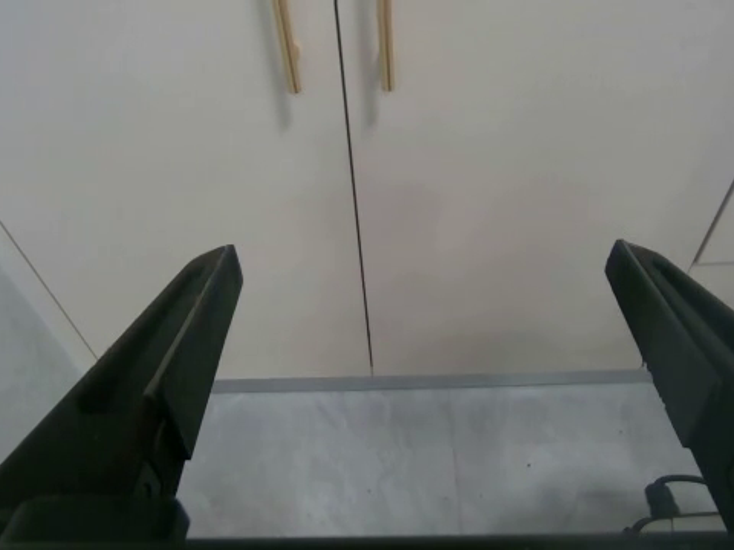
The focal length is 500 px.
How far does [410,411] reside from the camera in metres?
0.782

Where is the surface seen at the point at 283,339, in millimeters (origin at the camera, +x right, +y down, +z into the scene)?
(-111, 86, 662)

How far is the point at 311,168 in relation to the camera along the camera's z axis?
0.491m

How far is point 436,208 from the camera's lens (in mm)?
521

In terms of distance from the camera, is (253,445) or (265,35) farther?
(253,445)

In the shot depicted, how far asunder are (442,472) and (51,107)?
2.104 ft

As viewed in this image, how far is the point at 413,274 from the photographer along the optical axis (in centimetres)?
58.3

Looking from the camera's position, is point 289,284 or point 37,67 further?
point 289,284

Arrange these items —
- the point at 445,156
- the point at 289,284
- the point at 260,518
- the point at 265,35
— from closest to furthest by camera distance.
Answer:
the point at 265,35 → the point at 445,156 → the point at 289,284 → the point at 260,518

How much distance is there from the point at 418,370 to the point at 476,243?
0.235 metres

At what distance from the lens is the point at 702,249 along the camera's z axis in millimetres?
551

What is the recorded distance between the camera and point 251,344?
0.669m

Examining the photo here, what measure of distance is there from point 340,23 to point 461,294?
332 millimetres

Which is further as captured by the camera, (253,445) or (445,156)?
(253,445)

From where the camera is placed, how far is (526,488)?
68.9 cm

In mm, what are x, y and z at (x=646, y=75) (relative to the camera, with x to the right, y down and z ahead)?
(242, -174, 422)

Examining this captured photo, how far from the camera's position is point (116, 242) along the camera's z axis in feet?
1.833

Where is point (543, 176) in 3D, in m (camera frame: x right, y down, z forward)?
(0.176, -0.099, 0.492)

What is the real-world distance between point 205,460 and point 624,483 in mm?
611

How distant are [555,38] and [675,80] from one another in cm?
11.9

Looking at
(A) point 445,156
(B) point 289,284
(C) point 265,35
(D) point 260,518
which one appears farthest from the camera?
(D) point 260,518

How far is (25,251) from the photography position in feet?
1.879

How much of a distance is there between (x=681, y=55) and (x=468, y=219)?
236 millimetres
